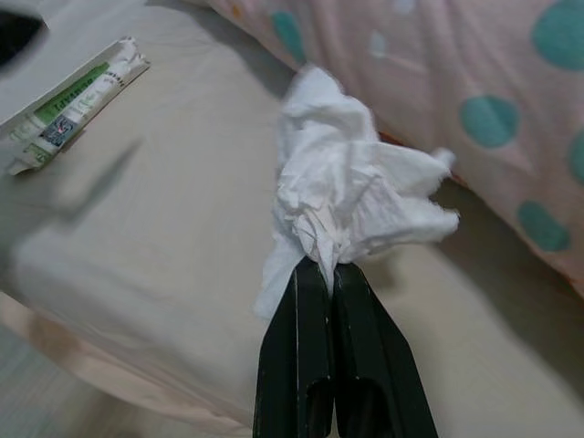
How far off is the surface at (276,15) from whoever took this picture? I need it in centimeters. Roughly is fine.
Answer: It's 19 cm away.
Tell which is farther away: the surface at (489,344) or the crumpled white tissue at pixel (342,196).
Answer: It would be the surface at (489,344).
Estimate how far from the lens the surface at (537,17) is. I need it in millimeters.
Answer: 85 mm, roughly.
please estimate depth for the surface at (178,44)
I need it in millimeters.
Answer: 345 mm, roughly.
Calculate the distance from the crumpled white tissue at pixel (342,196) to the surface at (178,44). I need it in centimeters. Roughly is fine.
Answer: approx 31 cm
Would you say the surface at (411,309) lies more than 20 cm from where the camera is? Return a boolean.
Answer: false
